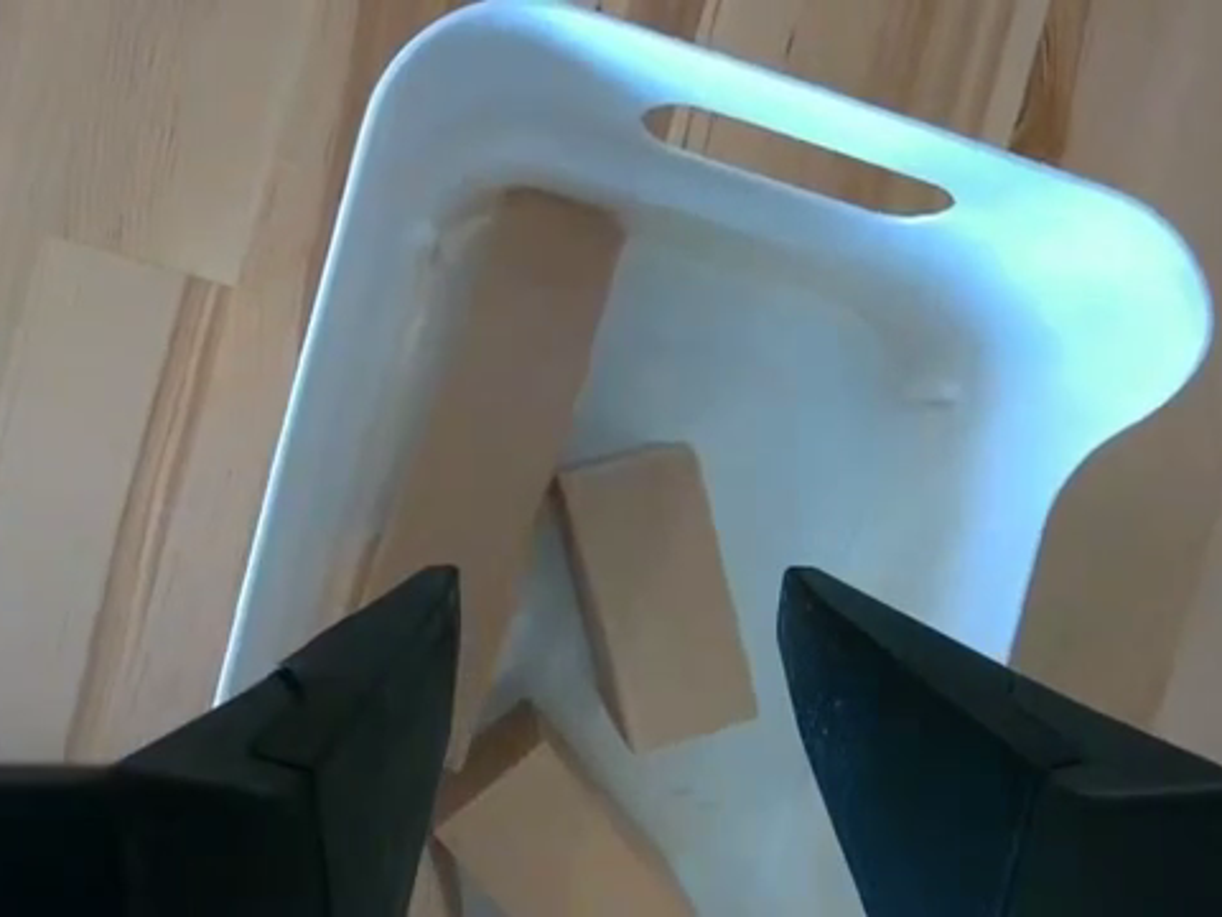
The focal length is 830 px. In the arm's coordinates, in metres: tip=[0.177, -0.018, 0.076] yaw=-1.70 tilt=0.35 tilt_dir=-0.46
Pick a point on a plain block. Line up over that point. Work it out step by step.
Plain block: at (650, 592)
Where the gripper would land: (568, 550)
Gap right in the image ≈ 0.017 m
Gap up in the image ≈ -0.009 m
Image right, in the arm's axes = (cos(yaw), sin(yaw)) = (cos(-1.70), sin(-1.70)) = (-0.129, -0.992)
Image up, in the arm's axes = (-sin(yaw), cos(yaw)) = (0.992, -0.129)
Move = gap right × image right + gap up × image up = 0.017 × (-0.129, -0.992) + (-0.009) × (0.992, -0.129) = (-0.011, -0.016) m
Goal = tip + move = (0.177, -0.018) + (-0.011, -0.016) = (0.166, -0.034) m
Distance to move = √((-0.011)² + (-0.016)²) = 0.019 m
Already lined up (within 0.02 m)? 0.019 < 0.02, so yes
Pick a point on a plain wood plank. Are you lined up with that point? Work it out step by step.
Plain wood plank: at (502, 408)
Where the gripper would land: (568, 550)
Gap right in the image ≈ -0.014 m
Gap up in the image ≈ 0.030 m
Image right, in the arm's axes = (cos(yaw), sin(yaw)) = (cos(-1.70), sin(-1.70)) = (-0.129, -0.992)
Image up, in the arm's axes = (-sin(yaw), cos(yaw)) = (0.992, -0.129)
Move = gap right × image right + gap up × image up = -0.014 × (-0.129, -0.992) + 0.030 × (0.992, -0.129) = (0.032, 0.010) m
Goal = tip + move = (0.177, -0.018) + (0.032, 0.010) = (0.209, -0.008) m
Distance to move = √(0.032² + 0.010²) = 0.034 m
Lined up (within 0.02 m)? 0.034 ≥ 0.02, so no
